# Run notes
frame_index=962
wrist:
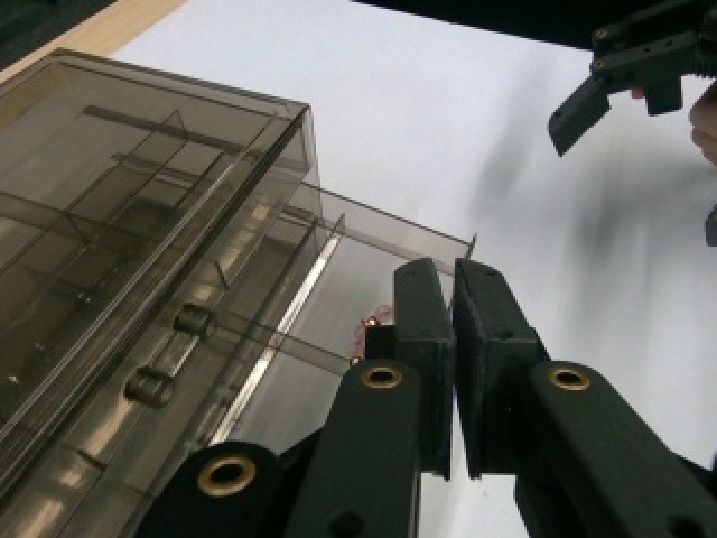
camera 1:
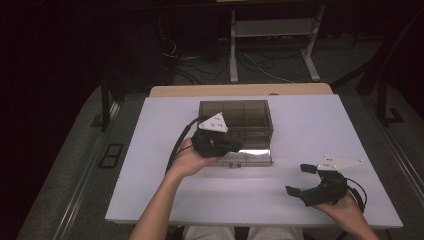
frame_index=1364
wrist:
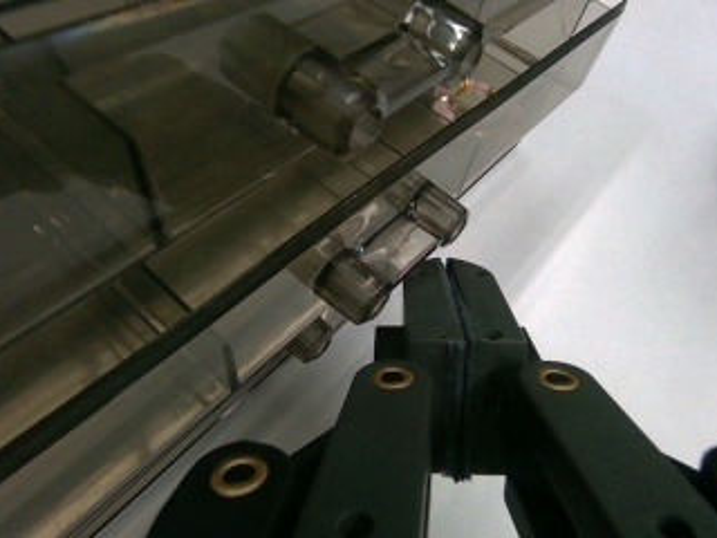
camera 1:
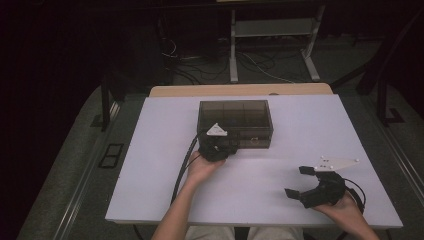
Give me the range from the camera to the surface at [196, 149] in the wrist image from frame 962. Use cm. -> 24.1 cm
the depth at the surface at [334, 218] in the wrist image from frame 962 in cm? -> 24.5 cm
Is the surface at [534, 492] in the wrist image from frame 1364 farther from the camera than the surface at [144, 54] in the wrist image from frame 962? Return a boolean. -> false
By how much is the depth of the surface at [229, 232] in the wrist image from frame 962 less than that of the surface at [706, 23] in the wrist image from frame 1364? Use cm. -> 11.6 cm
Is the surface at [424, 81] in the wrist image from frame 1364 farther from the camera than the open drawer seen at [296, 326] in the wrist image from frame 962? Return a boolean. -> false
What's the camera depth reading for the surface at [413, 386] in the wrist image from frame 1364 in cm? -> 6.9 cm
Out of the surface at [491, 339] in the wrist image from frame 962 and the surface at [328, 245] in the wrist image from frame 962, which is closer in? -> the surface at [491, 339] in the wrist image from frame 962
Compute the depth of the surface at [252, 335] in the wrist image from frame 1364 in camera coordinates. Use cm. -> 7.7 cm
